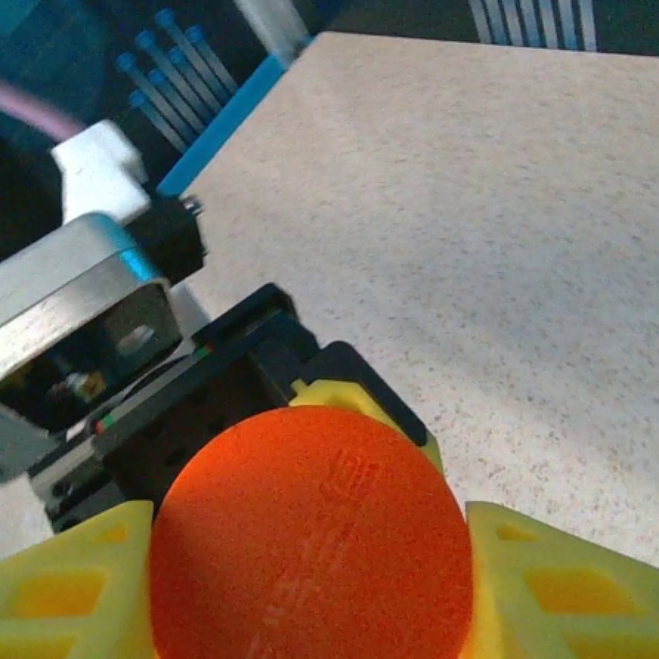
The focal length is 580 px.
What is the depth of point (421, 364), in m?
0.43
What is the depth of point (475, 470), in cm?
37.4
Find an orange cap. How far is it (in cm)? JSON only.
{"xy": [311, 540], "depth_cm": 8.1}
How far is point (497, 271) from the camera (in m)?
0.44
